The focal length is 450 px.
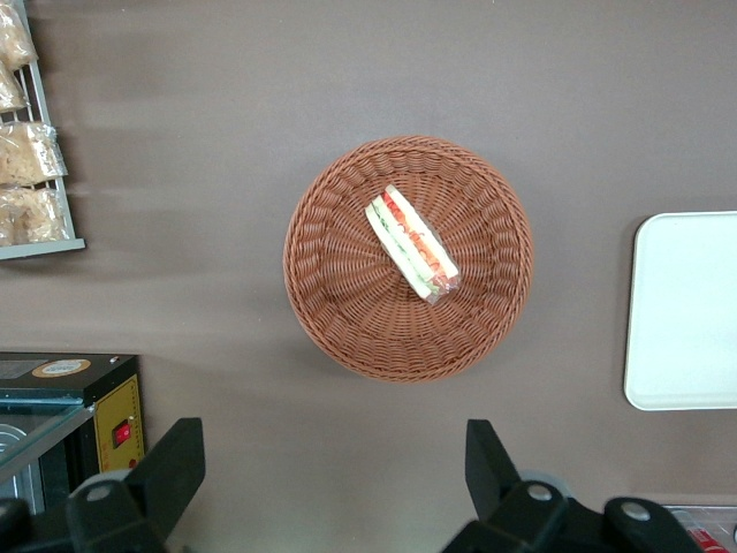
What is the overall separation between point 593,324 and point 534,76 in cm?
32.5

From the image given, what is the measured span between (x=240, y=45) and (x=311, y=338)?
367 mm

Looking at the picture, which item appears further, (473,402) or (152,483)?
(473,402)

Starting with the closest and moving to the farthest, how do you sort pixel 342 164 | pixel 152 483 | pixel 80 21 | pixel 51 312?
pixel 152 483, pixel 342 164, pixel 80 21, pixel 51 312

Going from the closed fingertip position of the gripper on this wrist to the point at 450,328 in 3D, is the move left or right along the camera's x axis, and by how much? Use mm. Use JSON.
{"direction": "right", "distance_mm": 115}

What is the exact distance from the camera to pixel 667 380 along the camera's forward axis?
60.1 centimetres

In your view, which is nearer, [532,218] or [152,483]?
[152,483]

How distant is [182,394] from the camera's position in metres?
0.624

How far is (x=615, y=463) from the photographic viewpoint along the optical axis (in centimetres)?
62.7

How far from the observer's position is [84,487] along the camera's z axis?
0.105m

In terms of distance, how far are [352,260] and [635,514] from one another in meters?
0.490

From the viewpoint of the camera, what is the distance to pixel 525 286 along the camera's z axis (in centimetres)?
52.7

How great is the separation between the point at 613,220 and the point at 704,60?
20.9 centimetres

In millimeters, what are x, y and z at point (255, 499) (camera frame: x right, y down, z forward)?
(-171, 318, 651)

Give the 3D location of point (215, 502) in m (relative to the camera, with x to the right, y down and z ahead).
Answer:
(-0.229, 0.324, 0.654)

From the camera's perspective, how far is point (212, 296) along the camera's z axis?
1.959 feet

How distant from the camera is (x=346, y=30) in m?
0.534

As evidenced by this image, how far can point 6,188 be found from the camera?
543 mm

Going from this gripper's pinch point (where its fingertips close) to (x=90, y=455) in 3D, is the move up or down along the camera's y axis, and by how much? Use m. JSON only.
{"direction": "down", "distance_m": 0.147}

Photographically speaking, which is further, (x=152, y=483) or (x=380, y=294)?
(x=380, y=294)

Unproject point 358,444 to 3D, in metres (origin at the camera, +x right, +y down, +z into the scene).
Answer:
(-0.018, 0.229, 0.631)

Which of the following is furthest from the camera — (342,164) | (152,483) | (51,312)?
(51,312)

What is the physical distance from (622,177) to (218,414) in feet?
2.043

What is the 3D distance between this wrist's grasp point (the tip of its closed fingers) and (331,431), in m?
0.493

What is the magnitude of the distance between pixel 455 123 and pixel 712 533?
2.109ft

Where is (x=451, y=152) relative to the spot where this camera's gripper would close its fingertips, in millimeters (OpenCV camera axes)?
(103, -199, 339)

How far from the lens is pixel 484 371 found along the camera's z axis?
607mm
